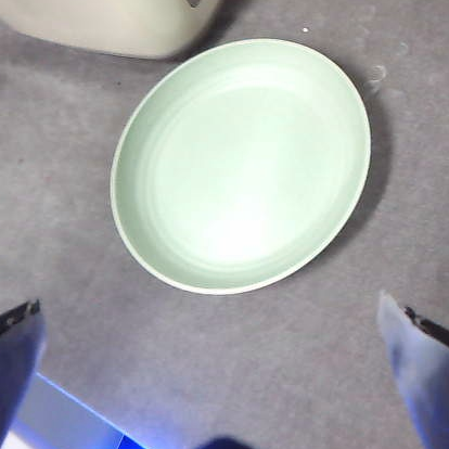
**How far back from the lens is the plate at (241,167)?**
In this image, the depth of the plate at (241,167) is roughly 36.6 centimetres.

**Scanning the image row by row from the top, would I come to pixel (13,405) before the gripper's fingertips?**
No.

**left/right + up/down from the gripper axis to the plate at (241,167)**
The in-plane displacement from the gripper axis to the plate at (241,167) amounts to 1.9 centimetres to the right and 2.4 centimetres down.

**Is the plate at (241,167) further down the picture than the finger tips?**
No.

